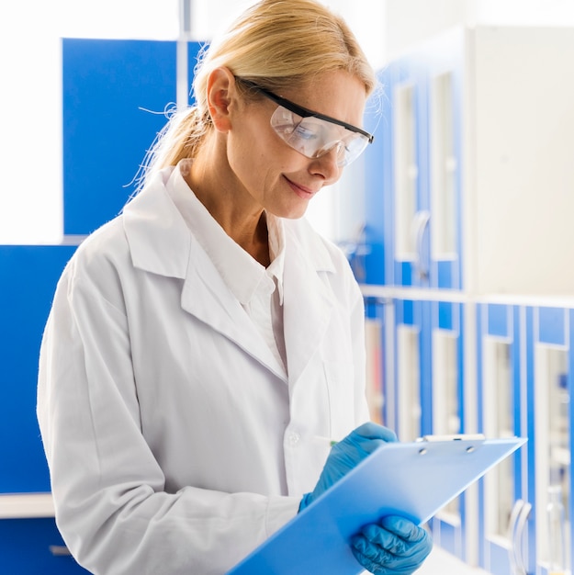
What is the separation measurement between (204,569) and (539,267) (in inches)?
74.0

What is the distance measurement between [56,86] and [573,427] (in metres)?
2.29

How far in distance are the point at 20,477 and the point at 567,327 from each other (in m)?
1.40

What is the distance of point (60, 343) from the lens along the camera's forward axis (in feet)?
3.76

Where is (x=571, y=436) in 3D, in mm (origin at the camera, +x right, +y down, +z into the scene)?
(676, 354, 2115)

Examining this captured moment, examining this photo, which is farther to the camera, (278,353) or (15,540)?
(15,540)

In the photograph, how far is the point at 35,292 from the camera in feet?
7.36

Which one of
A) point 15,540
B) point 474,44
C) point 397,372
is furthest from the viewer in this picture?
point 397,372

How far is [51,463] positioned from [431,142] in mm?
2038

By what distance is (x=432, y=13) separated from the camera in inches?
163

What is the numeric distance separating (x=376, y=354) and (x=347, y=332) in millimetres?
2011

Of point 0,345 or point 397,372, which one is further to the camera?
point 397,372

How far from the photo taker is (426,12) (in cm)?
414

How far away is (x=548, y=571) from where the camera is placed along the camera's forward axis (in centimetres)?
220

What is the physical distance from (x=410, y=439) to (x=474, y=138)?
110 cm

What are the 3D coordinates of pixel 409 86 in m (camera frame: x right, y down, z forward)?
(0.42, -0.70, 3.09)

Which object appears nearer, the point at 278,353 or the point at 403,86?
the point at 278,353

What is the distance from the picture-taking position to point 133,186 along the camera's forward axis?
2.35 meters

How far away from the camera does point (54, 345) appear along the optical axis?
1.15 meters

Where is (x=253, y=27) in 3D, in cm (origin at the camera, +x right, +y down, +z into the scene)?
(-5, -36, 124)

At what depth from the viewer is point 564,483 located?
2199 millimetres

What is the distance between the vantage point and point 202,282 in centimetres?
126

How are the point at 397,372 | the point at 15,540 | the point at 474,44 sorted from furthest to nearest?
the point at 397,372
the point at 474,44
the point at 15,540
